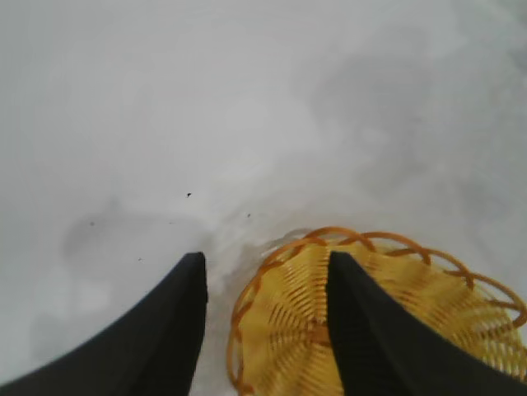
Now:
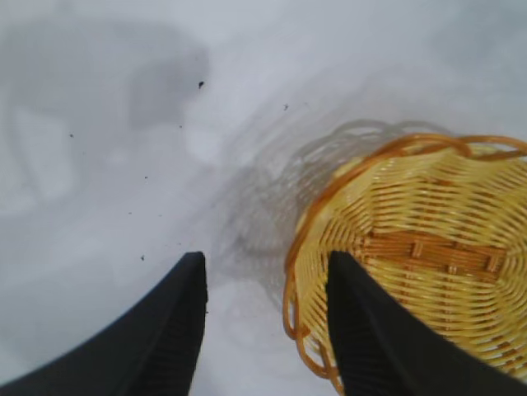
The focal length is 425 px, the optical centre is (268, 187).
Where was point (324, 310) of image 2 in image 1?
[270, 380]
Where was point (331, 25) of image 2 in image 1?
[284, 161]
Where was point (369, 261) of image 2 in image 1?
[314, 346]
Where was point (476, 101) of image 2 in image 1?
[397, 222]
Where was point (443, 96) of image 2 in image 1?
[371, 216]
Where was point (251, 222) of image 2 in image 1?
[215, 306]
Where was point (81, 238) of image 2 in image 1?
[75, 309]
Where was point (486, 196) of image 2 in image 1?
[408, 294]
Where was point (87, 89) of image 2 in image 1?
[106, 192]
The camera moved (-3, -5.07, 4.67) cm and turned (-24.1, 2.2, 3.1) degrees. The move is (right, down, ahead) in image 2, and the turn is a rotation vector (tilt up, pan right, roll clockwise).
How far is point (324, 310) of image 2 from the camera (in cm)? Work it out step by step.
In image 1: (270, 380)
Lens distortion: small
Corrected for the turn = (270, 380) rotated by (24.1, -2.2, -3.1) degrees = (259, 190)
Shift in y = 190 − 310 = -120 px
Pixels from centre = 190 − 187 = 3 px
Depth = (focal length × move down − pixels from centre × move ahead) / shift = (425 × (-5.07) − 3 × 4.67) / (-120) = (-2154.75 − 14.01) / (-120) = -2168.76 / (-120) = 18.1 cm
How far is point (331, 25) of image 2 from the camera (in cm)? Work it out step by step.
In image 1: (284, 161)
Lens distortion: small
Corrected for the turn = (284, 161) rotated by (24.1, -2.2, -3.1) degrees = (261, -36)
Shift in x = 261 − 331 = -70 px
Pixels from centre = 261 − 268 = -7 px
Depth = (focal length × move right − pixels from centre × move ahead) / shift = (425 × (-3) − (-7) × 4.67) / (-70) = (-1275 − (-32.69)) / (-70) = -1242.31 / (-70) = 17.7 cm
